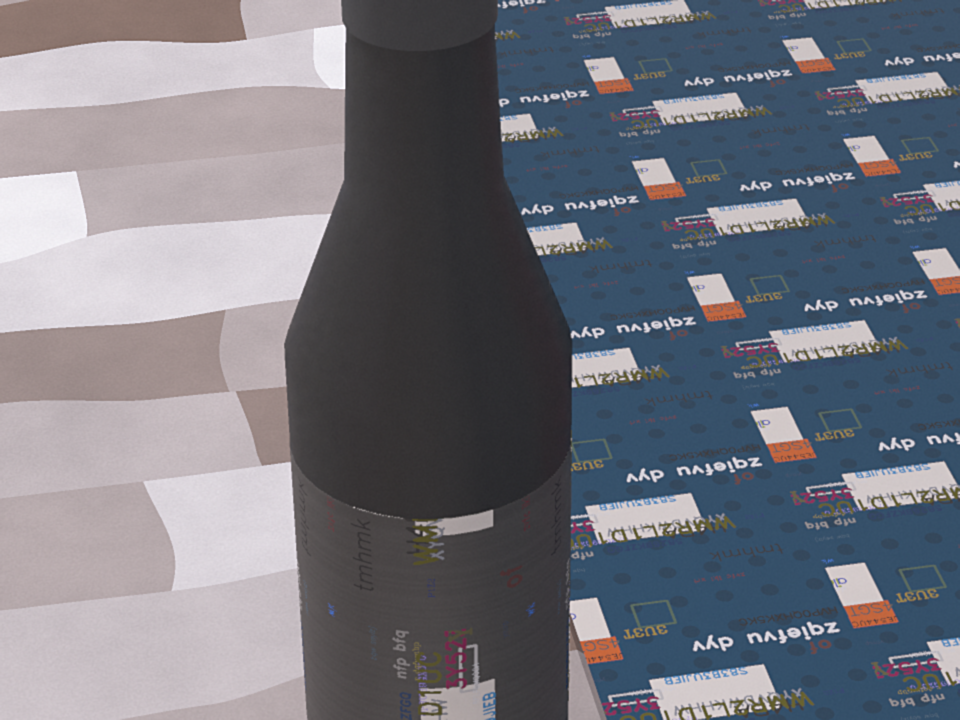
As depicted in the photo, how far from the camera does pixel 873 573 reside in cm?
212.9

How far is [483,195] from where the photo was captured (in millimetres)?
518

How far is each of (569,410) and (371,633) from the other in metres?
0.063

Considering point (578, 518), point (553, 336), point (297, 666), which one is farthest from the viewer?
point (578, 518)

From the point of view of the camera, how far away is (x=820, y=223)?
2574 millimetres

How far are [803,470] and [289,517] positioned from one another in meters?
1.552

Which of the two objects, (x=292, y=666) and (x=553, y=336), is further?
(x=292, y=666)

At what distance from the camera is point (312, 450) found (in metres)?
0.544

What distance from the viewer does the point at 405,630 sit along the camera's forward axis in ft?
1.824

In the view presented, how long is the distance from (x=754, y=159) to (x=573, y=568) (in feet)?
2.245

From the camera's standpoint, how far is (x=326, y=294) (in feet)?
1.739

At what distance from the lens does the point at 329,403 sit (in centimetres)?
53.2

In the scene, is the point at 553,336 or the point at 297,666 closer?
the point at 553,336

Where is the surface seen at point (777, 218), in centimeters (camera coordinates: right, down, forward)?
(29.0, -13.8, 258.2)

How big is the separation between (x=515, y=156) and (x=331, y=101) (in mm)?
1771

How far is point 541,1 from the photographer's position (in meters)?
2.973

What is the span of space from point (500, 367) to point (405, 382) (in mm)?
19

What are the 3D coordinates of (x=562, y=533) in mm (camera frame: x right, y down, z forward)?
(18, 37, 565)

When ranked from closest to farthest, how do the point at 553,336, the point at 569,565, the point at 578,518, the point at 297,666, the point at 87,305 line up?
the point at 553,336, the point at 569,565, the point at 297,666, the point at 87,305, the point at 578,518

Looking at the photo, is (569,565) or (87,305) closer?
(569,565)

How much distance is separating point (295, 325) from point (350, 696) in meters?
0.086

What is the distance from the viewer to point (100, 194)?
0.872 metres

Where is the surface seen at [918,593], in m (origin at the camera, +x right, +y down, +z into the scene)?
(0.349, 0.186, 2.108)
